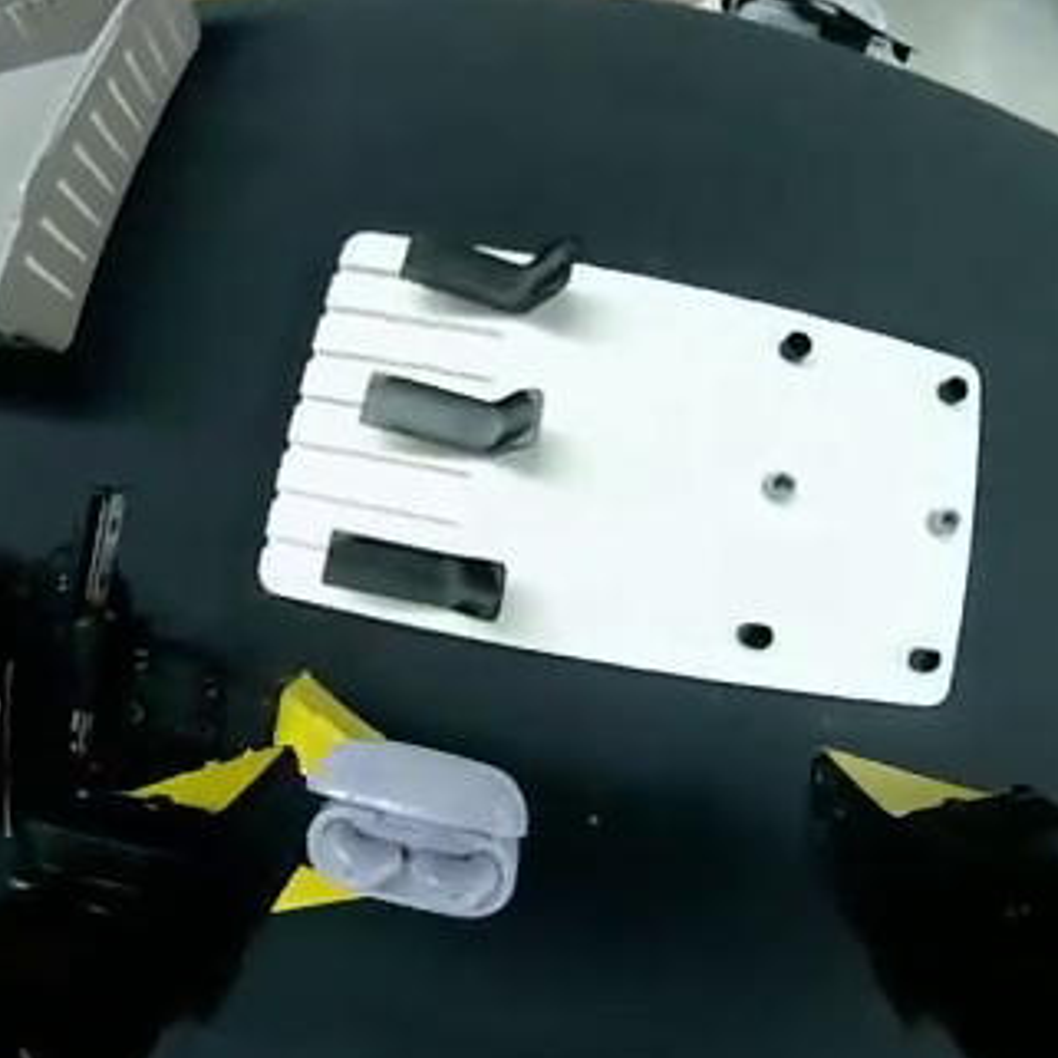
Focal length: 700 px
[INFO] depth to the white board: 11 in
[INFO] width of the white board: 6 in
